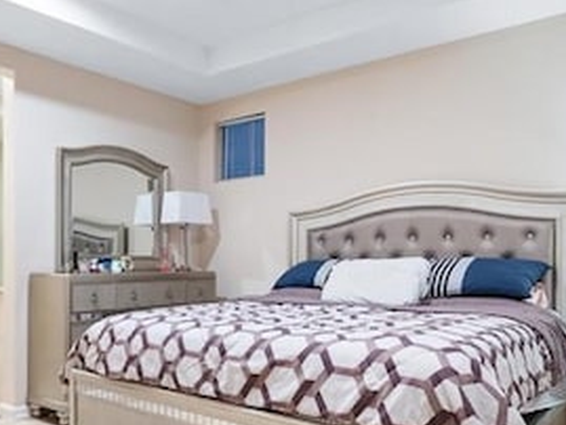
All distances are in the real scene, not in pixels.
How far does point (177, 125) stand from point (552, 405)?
3357mm

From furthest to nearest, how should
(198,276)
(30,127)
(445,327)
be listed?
(198,276) → (30,127) → (445,327)

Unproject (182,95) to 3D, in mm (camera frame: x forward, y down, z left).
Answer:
(4698, -925, 854)

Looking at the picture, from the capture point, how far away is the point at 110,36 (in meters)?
3.48

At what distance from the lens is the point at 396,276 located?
3.23 metres

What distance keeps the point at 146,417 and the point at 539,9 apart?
2.95 m

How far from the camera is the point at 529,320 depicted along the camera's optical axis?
2603 mm

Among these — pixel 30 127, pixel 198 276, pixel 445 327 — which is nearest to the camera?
pixel 445 327

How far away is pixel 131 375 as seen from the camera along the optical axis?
7.52 feet

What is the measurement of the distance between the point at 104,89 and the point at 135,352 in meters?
2.44

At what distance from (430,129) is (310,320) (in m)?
1.90

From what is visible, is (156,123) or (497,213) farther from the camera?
(156,123)

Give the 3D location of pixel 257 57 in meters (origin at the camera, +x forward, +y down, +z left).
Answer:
(4.04, -1.01, 0.21)

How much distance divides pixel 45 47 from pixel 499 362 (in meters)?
3.09

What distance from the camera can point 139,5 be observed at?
3533mm

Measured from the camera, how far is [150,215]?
4.43 metres

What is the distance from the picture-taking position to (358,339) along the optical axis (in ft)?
6.27

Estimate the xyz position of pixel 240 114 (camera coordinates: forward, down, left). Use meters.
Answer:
(4.78, -0.77, 0.39)

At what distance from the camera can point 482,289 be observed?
316cm

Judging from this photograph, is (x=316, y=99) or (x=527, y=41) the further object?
(x=316, y=99)

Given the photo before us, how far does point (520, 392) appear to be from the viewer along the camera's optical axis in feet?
6.88

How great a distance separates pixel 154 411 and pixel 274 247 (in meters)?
2.37

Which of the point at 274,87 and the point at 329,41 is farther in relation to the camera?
the point at 274,87
